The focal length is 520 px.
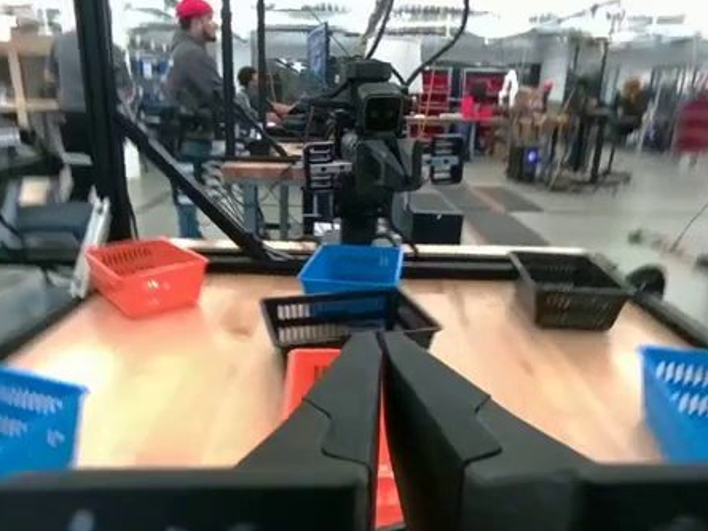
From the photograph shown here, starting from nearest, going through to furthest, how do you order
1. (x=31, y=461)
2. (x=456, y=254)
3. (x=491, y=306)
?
(x=31, y=461)
(x=491, y=306)
(x=456, y=254)

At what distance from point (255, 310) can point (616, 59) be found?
18.681ft

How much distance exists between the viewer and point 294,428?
0.207 feet

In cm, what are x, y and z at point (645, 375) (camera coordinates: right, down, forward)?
(24.2, 9.2, 43.0)

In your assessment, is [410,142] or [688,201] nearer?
[410,142]

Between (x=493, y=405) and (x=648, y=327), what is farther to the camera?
(x=648, y=327)

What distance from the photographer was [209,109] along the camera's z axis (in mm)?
2621

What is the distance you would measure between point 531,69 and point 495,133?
733 millimetres

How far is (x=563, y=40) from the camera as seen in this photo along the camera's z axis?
17.328ft

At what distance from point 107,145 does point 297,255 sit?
1.078ft

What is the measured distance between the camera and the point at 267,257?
31.10 inches

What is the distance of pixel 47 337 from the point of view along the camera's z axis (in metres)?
0.57

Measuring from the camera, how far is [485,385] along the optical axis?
488 millimetres

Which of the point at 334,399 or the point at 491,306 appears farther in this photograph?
the point at 491,306

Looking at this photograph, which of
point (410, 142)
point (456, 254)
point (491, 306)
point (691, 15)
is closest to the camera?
point (410, 142)

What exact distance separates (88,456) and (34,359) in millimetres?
202

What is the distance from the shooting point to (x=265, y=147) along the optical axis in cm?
250.2

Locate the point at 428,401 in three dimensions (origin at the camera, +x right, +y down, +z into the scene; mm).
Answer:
(11, 20, 77)

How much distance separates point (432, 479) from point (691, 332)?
61.5 centimetres

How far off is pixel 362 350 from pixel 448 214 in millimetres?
2778

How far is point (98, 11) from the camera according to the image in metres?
0.69

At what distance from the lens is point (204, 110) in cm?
260.0

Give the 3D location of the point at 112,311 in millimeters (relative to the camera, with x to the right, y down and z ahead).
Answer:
(-310, 59, 643)
